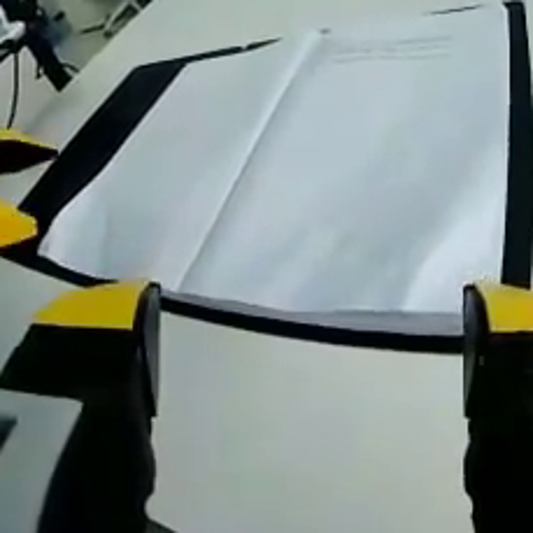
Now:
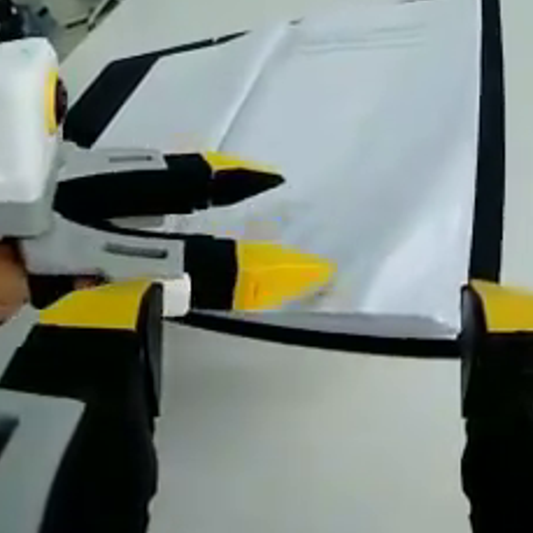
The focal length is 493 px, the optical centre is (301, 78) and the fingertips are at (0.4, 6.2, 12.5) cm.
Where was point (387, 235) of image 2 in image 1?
[422, 238]
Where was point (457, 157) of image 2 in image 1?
[487, 164]
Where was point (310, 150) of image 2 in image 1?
[343, 156]
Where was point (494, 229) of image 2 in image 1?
[525, 234]
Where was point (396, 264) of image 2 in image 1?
[433, 265]
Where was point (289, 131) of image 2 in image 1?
[322, 138]
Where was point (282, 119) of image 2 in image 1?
[314, 126]
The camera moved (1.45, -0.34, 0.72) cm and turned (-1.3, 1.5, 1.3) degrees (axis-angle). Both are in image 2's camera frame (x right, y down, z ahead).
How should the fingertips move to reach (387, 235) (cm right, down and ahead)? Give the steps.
Same point in image 1: (422, 238)
Lens distortion: too large to triangulate
Depth ≈ 23.5 cm
Right of the camera ≈ 4.3 cm
Down from the camera ≈ 7.9 cm
Offset = (right, down, depth) − fingertips = (4.3, 7.9, 23.5) − (0.4, 6.2, 12.5) = (3.9, 1.7, 11.0) cm
Between the fingers? no
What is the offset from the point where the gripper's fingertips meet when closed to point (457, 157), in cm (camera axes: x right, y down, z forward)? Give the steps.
Same point in image 1: (487, 164)
Lens distortion: too large to triangulate
Depth ≈ 26.5 cm
Right of the camera ≈ 8.8 cm
Down from the camera ≈ 4.4 cm
Offset = (right, down, depth) − fingertips = (8.8, 4.4, 26.5) − (0.4, 6.2, 12.5) = (8.4, -1.8, 14.0) cm
Between the fingers? no
